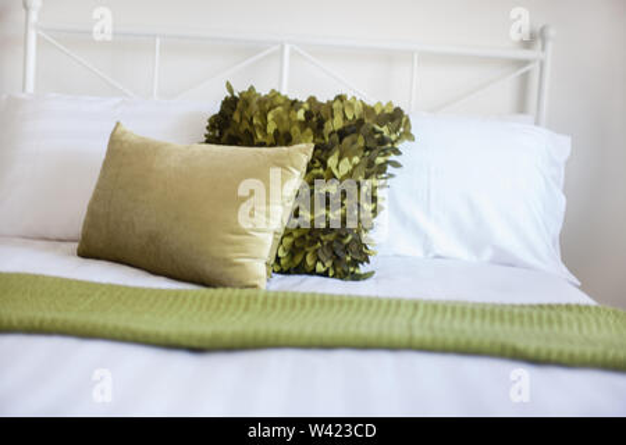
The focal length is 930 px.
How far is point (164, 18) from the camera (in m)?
2.936
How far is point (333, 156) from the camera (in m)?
2.126
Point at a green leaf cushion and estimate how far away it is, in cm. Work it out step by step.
Position in the image: (333, 159)
Endpoints: (274, 91), (369, 274)
Size in the image = √((369 − 274)² + (274 − 91)²) = 206 px
Actual size ≈ 48.0 cm
Depth = focal length × actual size ÷ size in the image = 930 × 48.0 ÷ 206 = 216.7 cm
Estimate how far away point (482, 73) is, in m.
2.909
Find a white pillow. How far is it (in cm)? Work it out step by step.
Position in the image: (477, 193)
Endpoints: (387, 193), (564, 195)
Size in the image = √((564 − 387)² + (195 − 193)²) = 177 px
Actual size ≈ 44.8 cm
Depth = focal length × actual size ÷ size in the image = 930 × 44.8 ÷ 177 = 235.4 cm
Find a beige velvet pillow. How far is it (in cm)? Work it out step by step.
Position in the image: (192, 209)
Endpoints: (86, 214), (292, 203)
Size in the image = √((292 − 86)² + (214 − 203)²) = 206 px
Actual size ≈ 44.6 cm
Depth = focal length × actual size ÷ size in the image = 930 × 44.6 ÷ 206 = 201.3 cm
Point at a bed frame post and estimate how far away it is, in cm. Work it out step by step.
Position in the image: (544, 74)
Endpoints: (541, 125), (548, 25)
Size in the image = √((548 − 541)² + (125 − 25)²) = 100 px
Actual size ≈ 30.2 cm
Depth = focal length × actual size ÷ size in the image = 930 × 30.2 ÷ 100 = 280.9 cm
